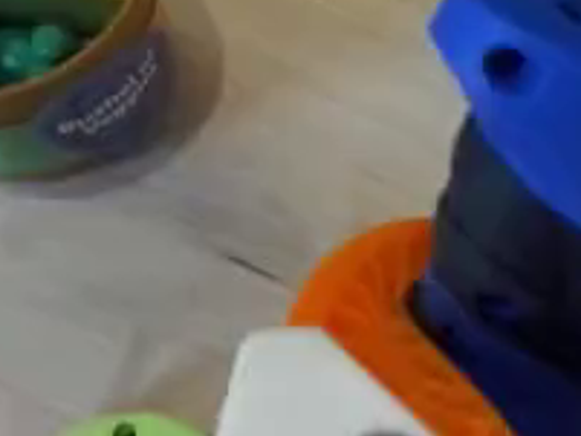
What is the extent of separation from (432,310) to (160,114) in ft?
1.26

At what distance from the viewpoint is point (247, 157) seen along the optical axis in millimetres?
525

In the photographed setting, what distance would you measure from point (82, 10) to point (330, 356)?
376mm

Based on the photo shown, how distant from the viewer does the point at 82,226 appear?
1.707 ft

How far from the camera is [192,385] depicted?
48.3cm

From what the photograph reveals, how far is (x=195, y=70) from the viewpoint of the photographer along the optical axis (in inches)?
21.54

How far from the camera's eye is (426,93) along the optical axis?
1.730 feet

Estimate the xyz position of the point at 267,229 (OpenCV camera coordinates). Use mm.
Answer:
(-9, 5, 509)

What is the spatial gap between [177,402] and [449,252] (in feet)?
1.08

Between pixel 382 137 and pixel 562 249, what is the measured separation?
368 mm

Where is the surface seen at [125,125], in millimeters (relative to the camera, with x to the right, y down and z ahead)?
(-71, -42, 509)

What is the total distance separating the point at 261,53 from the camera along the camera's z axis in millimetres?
548

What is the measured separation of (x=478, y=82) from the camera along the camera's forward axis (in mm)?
150

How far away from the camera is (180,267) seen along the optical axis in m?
0.51

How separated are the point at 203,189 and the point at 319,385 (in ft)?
1.23

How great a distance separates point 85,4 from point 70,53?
23 mm

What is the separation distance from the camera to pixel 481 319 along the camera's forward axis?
16.6 centimetres

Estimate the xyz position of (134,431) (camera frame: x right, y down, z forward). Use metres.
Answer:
(-0.061, 0.087, 0.462)
